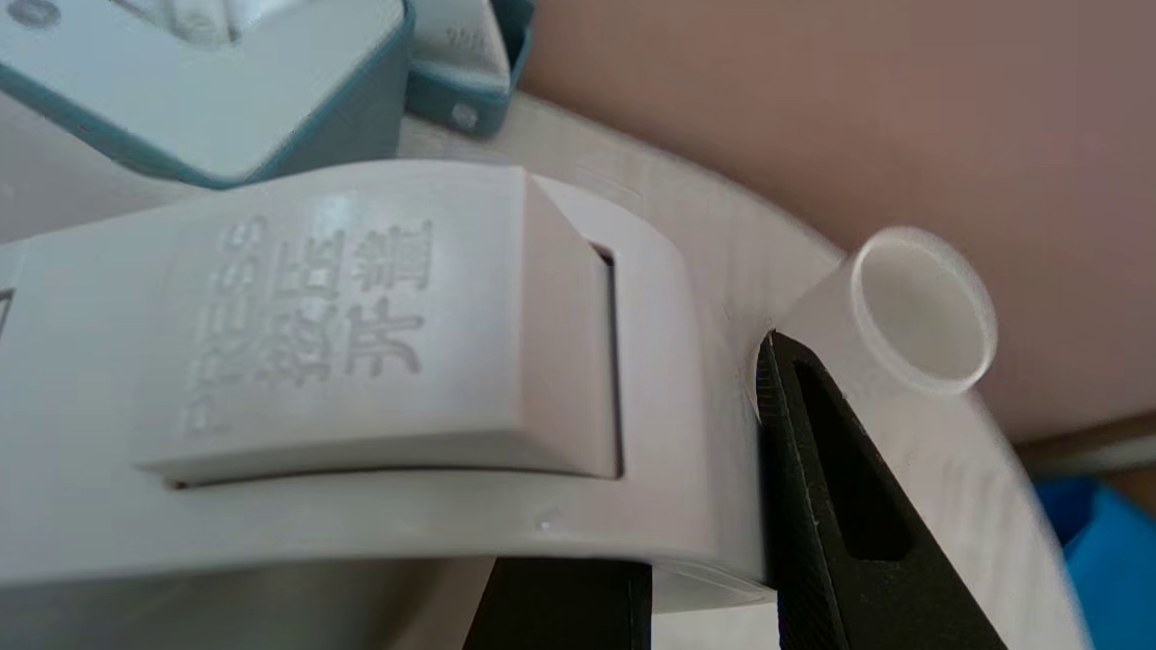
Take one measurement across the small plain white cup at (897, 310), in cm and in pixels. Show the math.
Physical size ≈ 7.8 cm
Opposite edges: (836, 269), (986, 369)
Size in the image = √((986 - 836)² + (369 - 269)²) = 180 px
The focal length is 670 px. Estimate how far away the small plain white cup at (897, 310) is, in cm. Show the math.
Depth = focal length × physical size / size in the image = 670 × 7.8 / 180 = 29.0 cm
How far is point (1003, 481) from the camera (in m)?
0.407
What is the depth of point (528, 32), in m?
0.344
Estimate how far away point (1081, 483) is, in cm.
61.9
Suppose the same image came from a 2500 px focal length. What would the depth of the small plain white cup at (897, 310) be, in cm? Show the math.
Depth = focal length × physical size / size in the image = 2500 × 7.8 / 180 = 108.3 cm
